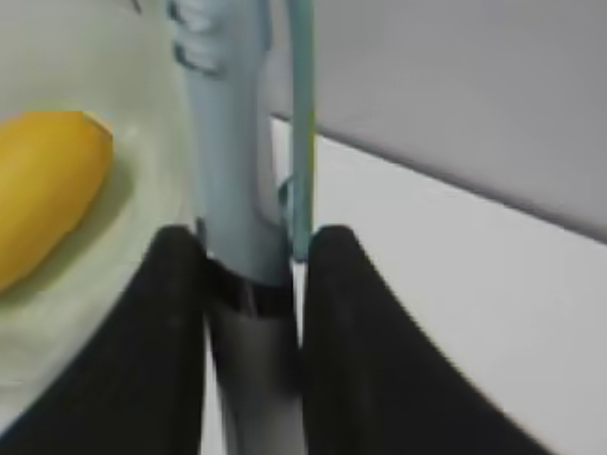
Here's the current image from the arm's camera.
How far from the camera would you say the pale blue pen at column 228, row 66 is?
Its depth is about 98 mm.
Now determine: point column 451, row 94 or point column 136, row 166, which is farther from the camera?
Point column 136, row 166 is further away.
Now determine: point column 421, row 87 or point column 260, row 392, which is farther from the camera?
Probably point column 421, row 87.
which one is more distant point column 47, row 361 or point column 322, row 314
I'd go with point column 47, row 361.
